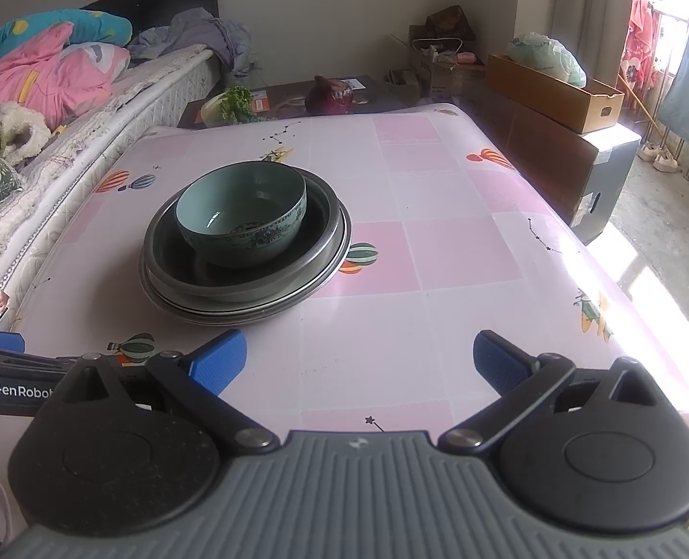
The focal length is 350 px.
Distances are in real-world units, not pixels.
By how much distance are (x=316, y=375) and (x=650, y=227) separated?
63.34 inches

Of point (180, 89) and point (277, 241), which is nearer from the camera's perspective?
point (277, 241)

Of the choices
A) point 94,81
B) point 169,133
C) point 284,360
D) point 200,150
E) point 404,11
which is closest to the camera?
point 284,360

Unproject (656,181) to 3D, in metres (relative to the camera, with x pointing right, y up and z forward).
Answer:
(1.744, 0.509, 1.379)

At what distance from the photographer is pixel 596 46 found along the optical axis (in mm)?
937

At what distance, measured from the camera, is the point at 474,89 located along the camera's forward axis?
3.353ft

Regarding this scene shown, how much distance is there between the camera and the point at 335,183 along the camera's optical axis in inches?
16.98

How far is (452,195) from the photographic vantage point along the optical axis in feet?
1.327

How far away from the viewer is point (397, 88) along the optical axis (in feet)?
5.109

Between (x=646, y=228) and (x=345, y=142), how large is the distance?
55.50 inches

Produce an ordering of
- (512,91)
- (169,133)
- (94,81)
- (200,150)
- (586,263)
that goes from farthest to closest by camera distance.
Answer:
(512,91), (94,81), (169,133), (200,150), (586,263)

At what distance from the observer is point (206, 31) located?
1234 mm

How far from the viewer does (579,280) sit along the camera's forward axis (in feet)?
0.979

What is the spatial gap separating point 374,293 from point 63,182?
0.588m

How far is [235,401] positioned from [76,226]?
0.369 meters

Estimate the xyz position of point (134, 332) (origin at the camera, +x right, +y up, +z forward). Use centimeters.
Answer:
(-18.6, -5.1, 27.7)

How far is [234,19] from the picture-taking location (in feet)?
4.799

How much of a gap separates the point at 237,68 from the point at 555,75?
1316mm

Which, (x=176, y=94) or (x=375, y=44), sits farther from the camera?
(x=375, y=44)

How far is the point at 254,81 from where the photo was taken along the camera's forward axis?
1.740 m

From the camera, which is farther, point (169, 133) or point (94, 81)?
point (94, 81)

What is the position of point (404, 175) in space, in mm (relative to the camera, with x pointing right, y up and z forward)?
(76, 132, 437)

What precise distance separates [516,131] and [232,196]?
950 millimetres
